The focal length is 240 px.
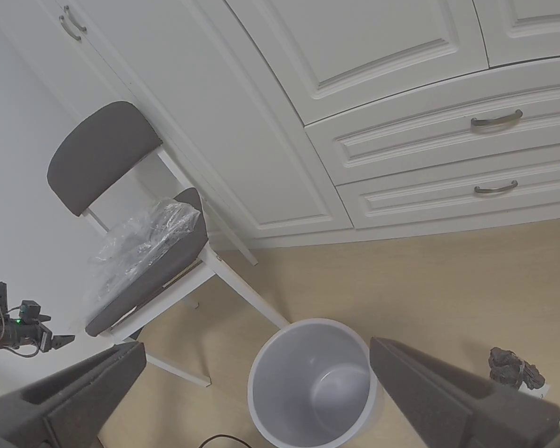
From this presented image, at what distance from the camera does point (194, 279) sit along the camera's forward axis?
1.605ft

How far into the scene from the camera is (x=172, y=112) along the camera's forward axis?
60.6 cm

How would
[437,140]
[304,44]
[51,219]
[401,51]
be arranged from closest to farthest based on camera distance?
[401,51] < [304,44] < [437,140] < [51,219]

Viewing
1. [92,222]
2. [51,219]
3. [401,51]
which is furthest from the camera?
[51,219]

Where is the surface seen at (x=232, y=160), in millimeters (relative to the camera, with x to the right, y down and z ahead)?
(-135, -186, 689)

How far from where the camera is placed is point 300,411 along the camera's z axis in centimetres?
47.6

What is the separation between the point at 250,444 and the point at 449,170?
832 millimetres

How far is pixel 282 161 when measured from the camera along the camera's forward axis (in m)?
0.640

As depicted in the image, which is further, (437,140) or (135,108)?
(135,108)

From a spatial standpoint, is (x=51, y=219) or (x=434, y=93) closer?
(x=434, y=93)

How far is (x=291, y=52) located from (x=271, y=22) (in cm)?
6.9

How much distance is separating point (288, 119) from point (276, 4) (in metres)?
0.247

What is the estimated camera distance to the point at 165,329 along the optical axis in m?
0.985

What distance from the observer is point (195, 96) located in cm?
55.0

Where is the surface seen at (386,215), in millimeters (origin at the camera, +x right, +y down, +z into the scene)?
(304, -24, 673)

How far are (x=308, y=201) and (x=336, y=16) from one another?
482 millimetres

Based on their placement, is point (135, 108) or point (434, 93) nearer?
point (434, 93)

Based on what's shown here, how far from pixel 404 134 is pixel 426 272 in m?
0.377

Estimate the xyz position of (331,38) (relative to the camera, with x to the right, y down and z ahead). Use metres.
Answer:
(0.102, -0.336, 0.379)

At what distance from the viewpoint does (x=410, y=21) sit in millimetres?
315

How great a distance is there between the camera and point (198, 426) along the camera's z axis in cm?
59.3

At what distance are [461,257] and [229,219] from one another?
785 mm

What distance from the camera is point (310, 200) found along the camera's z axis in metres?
0.721
